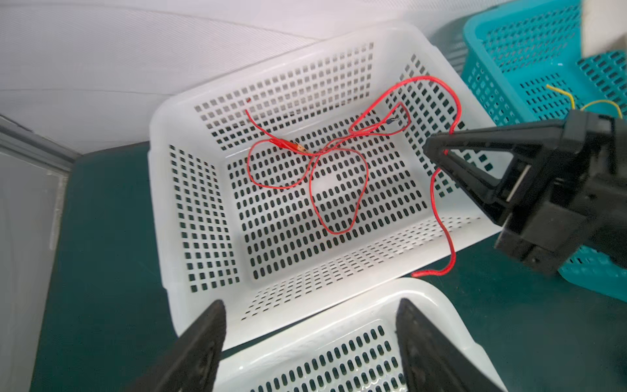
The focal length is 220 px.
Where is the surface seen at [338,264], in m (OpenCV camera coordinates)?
(0.033, 0.081, 0.251)

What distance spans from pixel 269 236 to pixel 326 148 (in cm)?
15.2

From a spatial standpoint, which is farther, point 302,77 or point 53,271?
point 53,271

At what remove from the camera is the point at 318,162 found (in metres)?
0.34

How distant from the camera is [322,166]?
33.5 centimetres

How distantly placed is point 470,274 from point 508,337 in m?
0.07

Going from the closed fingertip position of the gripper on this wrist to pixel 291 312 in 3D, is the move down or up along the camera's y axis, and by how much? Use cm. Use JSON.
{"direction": "down", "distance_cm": 4.6}

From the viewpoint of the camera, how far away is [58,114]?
0.32m

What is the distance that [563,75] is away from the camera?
1.163 ft

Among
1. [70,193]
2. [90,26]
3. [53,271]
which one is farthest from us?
[70,193]

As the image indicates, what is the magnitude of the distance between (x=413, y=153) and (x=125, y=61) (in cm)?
39.1

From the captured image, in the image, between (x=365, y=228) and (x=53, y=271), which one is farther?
(x=53, y=271)

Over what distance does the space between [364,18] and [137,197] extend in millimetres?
409

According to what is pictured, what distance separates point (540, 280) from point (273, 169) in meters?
0.37

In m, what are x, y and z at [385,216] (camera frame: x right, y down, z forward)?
(0.105, 0.036, 0.304)

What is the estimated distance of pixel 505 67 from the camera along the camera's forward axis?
34.1cm

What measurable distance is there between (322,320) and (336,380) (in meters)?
0.12

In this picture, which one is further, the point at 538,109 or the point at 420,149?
the point at 538,109

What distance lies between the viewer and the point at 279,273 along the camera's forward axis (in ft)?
0.95

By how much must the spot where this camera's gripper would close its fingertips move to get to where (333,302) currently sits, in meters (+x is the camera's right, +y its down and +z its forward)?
(0.021, 0.038, 0.088)

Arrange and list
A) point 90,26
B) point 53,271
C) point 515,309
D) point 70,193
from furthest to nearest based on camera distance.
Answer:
1. point 70,193
2. point 53,271
3. point 515,309
4. point 90,26

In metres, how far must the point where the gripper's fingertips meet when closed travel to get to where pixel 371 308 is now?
0.11

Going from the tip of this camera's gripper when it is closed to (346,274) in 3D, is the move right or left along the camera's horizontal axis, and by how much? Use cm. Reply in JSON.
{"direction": "right", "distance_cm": 3.6}

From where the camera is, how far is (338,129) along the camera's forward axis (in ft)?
1.16

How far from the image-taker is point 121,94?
0.31 metres

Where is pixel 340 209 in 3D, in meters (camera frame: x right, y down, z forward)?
(0.044, 0.029, 0.311)

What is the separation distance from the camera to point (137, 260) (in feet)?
1.04
